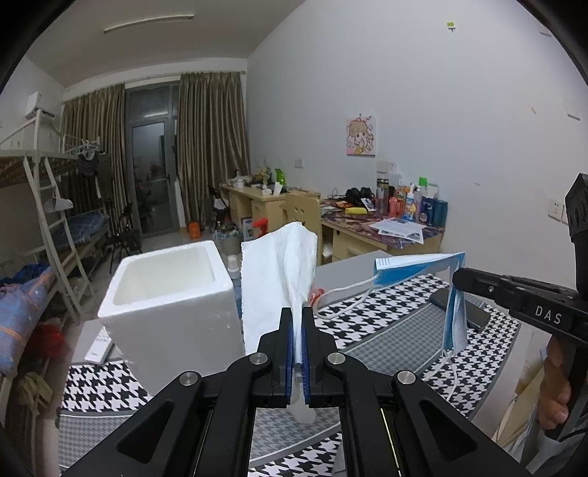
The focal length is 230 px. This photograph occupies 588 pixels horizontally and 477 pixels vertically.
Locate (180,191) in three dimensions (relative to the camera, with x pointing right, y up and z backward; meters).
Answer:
(-1.927, 1.080, -3.326)

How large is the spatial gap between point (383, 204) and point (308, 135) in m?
1.243

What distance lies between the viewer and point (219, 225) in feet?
9.174

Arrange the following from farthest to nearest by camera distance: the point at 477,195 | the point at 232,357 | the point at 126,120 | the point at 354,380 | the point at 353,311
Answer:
the point at 126,120 > the point at 477,195 > the point at 353,311 > the point at 232,357 > the point at 354,380

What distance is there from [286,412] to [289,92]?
9.226ft

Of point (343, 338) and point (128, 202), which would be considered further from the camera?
point (128, 202)

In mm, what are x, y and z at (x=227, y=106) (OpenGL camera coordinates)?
(-1144, 2515, -3081)

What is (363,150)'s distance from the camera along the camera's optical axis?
1.492 metres

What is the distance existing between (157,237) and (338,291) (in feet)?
12.024

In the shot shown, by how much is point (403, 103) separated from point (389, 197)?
0.654 m

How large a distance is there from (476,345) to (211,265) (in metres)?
0.506

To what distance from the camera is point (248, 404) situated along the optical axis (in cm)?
5.6

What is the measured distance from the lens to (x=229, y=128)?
3.250 meters

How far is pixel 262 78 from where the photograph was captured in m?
2.576

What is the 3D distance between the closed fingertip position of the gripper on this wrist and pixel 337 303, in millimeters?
370

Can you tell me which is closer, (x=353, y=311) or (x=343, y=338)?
(x=343, y=338)

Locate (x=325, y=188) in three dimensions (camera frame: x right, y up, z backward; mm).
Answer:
(276, 623, -2002)

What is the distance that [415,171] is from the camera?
118.0cm

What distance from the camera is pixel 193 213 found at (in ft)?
11.126

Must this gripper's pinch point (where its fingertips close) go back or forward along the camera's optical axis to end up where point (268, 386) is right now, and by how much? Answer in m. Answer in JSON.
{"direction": "back", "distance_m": 0.062}

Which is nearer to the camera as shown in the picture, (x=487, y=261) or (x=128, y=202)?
(x=487, y=261)

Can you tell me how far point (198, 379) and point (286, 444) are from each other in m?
0.236

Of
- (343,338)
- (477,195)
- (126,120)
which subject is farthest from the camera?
(126,120)

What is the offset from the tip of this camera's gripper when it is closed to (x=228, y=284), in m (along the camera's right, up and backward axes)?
(-0.077, 0.002, -0.122)

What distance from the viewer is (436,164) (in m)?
1.042

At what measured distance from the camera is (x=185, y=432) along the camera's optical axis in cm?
4.2

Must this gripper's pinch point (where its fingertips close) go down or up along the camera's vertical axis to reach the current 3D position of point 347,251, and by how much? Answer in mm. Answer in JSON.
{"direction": "up", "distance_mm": 54}
